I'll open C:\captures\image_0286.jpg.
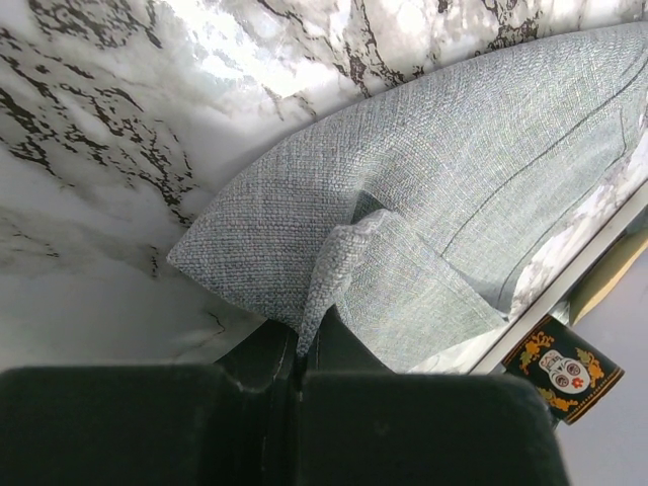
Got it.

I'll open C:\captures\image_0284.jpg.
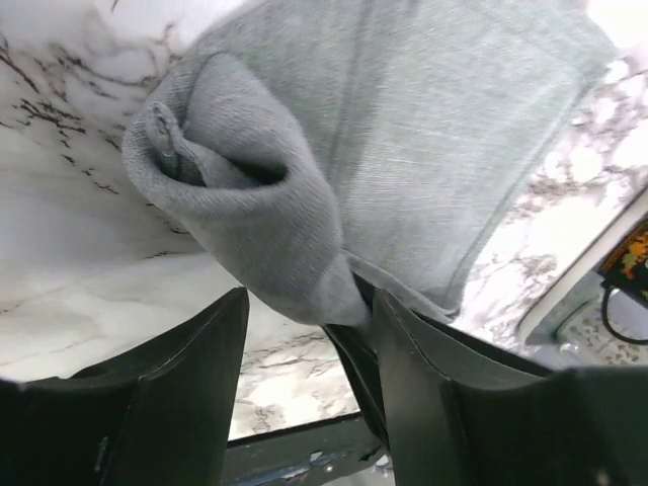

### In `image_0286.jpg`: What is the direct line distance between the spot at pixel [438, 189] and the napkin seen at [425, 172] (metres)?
0.015

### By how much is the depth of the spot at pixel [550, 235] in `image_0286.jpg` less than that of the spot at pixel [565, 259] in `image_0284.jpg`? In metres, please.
0.161

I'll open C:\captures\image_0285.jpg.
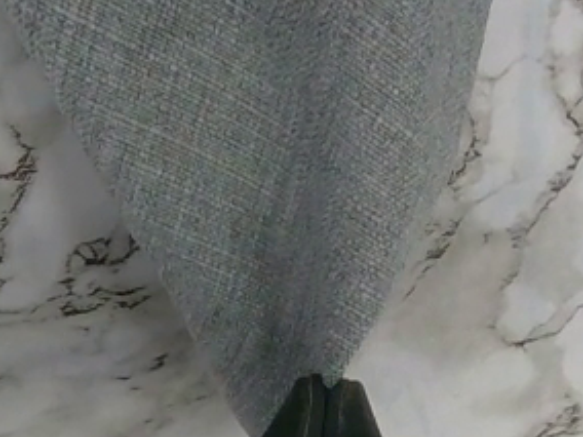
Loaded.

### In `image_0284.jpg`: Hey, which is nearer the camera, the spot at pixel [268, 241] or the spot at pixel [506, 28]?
spot at pixel [268, 241]

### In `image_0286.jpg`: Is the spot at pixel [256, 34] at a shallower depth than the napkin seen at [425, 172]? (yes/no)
Yes

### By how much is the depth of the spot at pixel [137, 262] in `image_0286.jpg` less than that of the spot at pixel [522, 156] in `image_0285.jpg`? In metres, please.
0.100

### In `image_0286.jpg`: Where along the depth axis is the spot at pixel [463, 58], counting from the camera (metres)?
0.134

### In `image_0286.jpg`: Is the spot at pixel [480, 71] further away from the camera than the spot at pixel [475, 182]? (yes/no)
No

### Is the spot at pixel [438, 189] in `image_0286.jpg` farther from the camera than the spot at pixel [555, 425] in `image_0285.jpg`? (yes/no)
No

